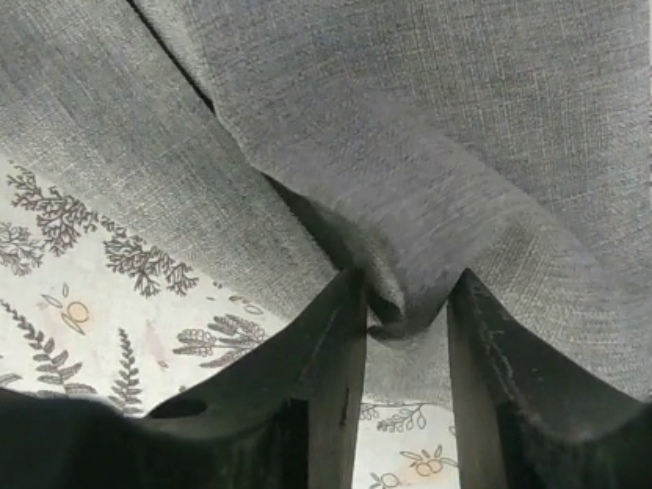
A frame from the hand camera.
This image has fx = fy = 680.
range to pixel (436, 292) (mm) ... 151
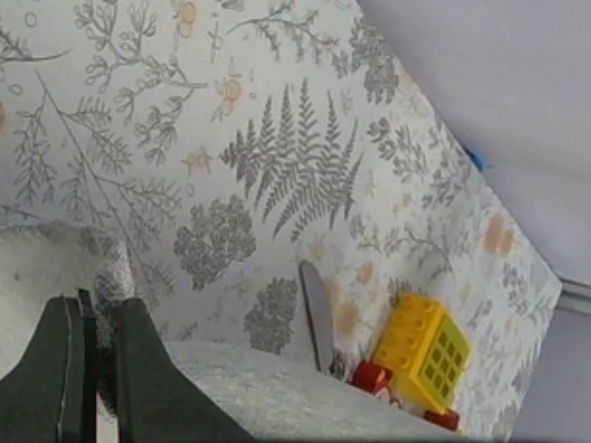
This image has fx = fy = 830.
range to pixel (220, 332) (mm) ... 502
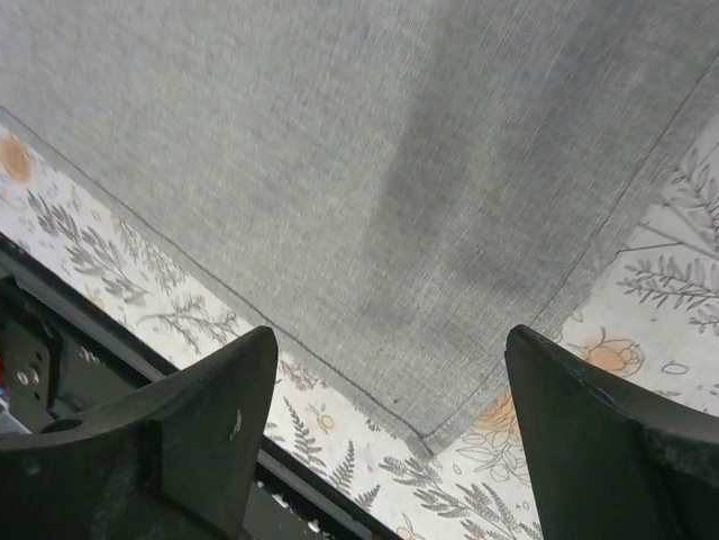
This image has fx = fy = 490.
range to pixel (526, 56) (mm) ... 166
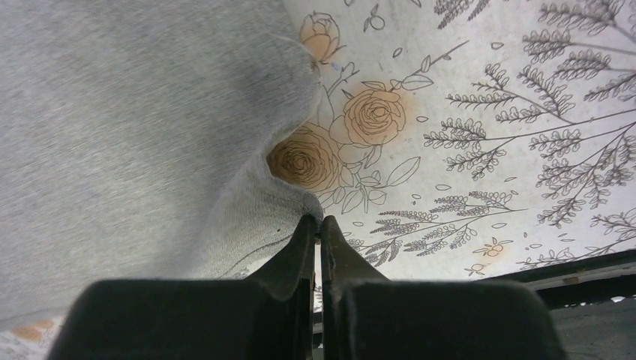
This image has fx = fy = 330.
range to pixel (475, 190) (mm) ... 154
